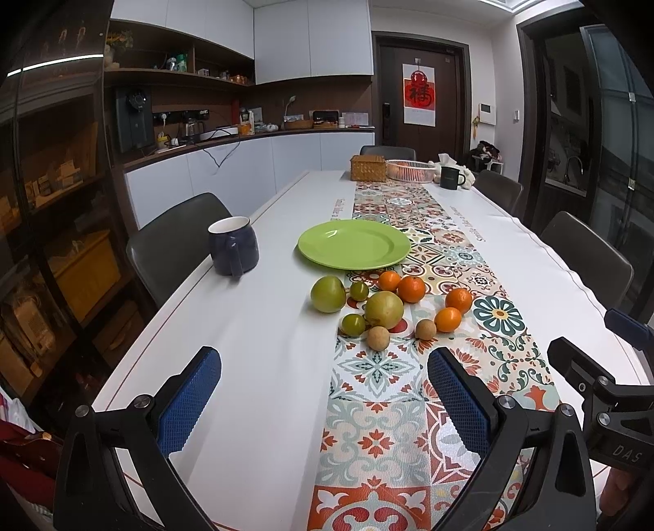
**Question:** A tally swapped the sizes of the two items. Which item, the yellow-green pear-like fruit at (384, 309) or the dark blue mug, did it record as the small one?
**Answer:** The dark blue mug.

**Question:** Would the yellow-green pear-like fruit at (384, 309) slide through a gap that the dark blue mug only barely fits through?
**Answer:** Yes.

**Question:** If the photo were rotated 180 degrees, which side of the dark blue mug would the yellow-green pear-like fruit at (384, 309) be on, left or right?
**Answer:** Left.

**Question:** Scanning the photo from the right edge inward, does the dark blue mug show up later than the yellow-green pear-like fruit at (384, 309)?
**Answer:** Yes.

